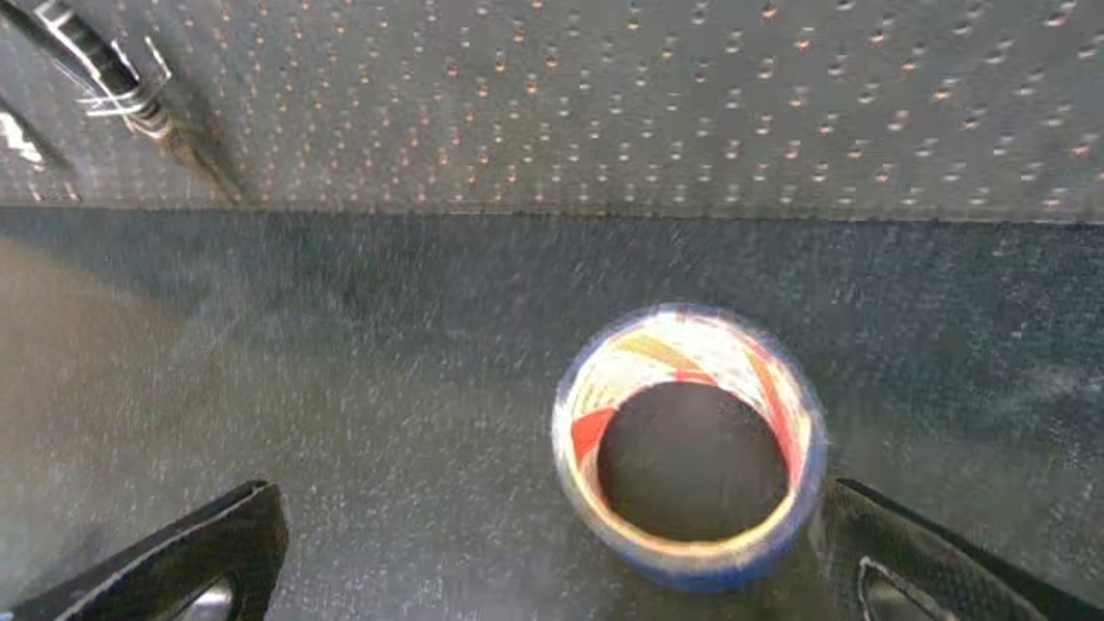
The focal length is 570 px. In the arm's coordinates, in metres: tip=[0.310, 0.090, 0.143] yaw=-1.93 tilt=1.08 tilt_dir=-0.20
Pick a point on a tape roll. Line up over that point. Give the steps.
Tape roll: pixel (677, 342)
Where the gripper would land: (650, 588)
Gap right in the image ~ 0.021 m
Gap up in the image ~ 0.084 m
Image right, in the arm's axes = (cos(yaw), sin(yaw)) = (cos(-1.93), sin(-1.93)) = (-0.352, -0.936)
Image up, in the arm's axes = (-sin(yaw), cos(yaw)) = (0.936, -0.352)
Move = gap right * image right + gap up * image up = 0.021 * (-0.352, -0.936) + 0.084 * (0.936, -0.352) = (0.071, -0.049) m
Target = tip + move = (0.310, 0.090) + (0.071, -0.049) = (0.381, 0.041) m
Distance to move = sqrt(0.071**2 + (-0.049)**2) = 0.086 m
Lined up before moving (within 0.02 m)? 0.086 >= 0.02, so no
